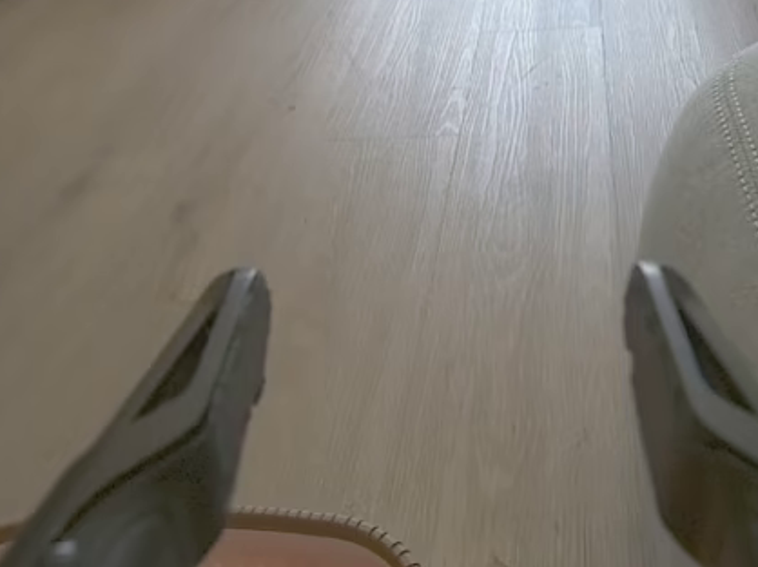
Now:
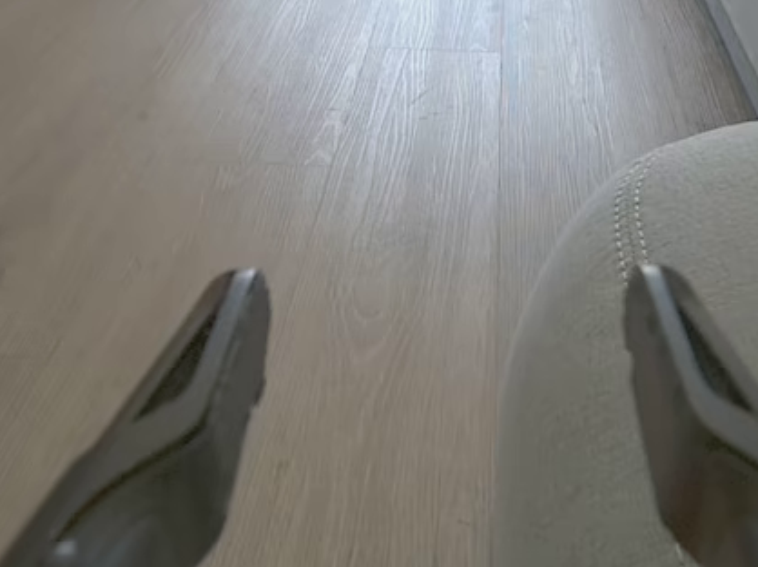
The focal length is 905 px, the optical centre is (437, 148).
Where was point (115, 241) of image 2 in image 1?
[284, 207]
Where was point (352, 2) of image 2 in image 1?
out of view
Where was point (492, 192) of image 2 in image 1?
[605, 144]
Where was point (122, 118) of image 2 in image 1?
[273, 110]
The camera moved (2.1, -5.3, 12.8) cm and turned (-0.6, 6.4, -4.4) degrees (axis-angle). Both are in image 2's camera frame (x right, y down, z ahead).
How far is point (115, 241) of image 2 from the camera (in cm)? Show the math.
Same point in image 1: (284, 207)
Lens distortion: small
Corrected for the turn = (284, 207) rotated by (0.6, -6.4, 4.4) degrees = (174, 183)
Parallax in x = 174 - 115 = 59 px
Pixels from centre = 174 - 437 = -263 px
Depth = (focal length · move right - pixels from centre · move ahead) / parallax = (905 · 2.1 - (-263) · 12.8) / 59 = (1900.5 - (-3366.4)) / 59 = 5266.9 / 59 = 89.3 cm
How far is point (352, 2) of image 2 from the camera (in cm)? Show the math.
Same point in image 1: out of view, so can't triangulate
Estimated depth ≈ 136.7 cm
